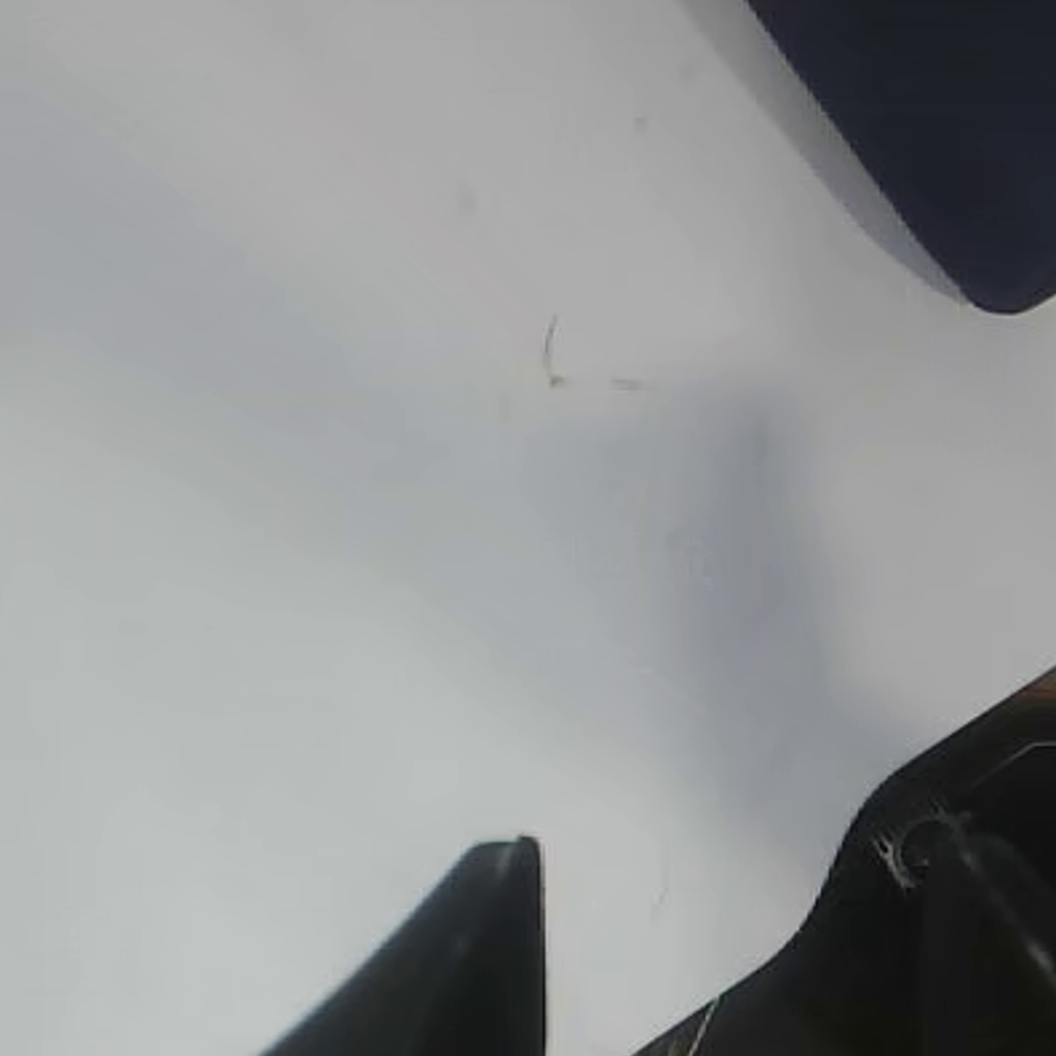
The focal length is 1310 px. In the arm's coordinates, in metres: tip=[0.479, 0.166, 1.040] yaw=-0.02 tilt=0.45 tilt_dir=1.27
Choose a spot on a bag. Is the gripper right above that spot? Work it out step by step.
Bag: pixel (1038, 129)
Going straight down, the gripper lands at: (608, 758)
Error right in the picture ≈ 0.095 m
Error up in the picture ≈ 0.151 m
Picture right, in the arm's axes = (cos(yaw), sin(yaw)) = (cos(-0.02), sin(-0.02)) = (1.000, -0.020)
Picture up, in the arm's axes = (-sin(yaw), cos(yaw)) = (0.020, 1.000)
Move = error right × picture right + error up × picture up = 0.095 × (1.000, -0.020) + 0.151 × (0.020, 1.000) = (0.098, 0.149) m
New position = tip + move = (0.479, 0.166) + (0.098, 0.149) = (0.577, 0.315) m
Length of the move = √(0.098² + 0.149²) = 0.178 m
Lined up (within 0.02 m)? 0.178 ≥ 0.02, so no
